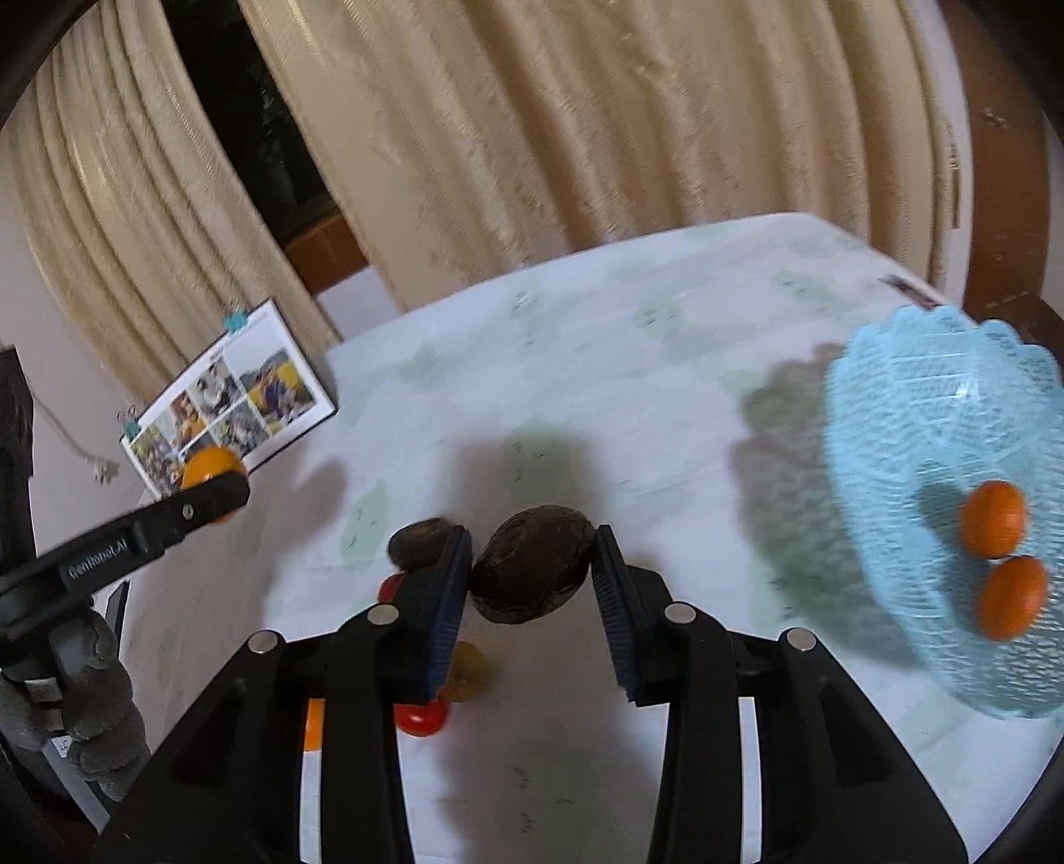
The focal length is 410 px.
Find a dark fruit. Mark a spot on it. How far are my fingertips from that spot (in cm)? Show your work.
Where the fingertips would meet: at (531, 547), depth ≈ 12.9 cm
Dark fruit: at (533, 562), depth ≈ 10.4 cm
Ahead = object depth − fingertip depth = 10.4 − 12.9 = -2.5 cm
Right of the fingertips ≈ 0.0 cm
Down from the fingertips ≈ -0.3 cm
Total distance = √(ahead² + right² + down²) = √((-2.5)² + 0.0² + (-0.3)²) = 2.5 cm
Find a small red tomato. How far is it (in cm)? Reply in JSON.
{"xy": [419, 721], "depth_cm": 14.0}
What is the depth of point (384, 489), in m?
0.290
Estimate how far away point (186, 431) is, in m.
0.358
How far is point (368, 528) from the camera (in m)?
0.267
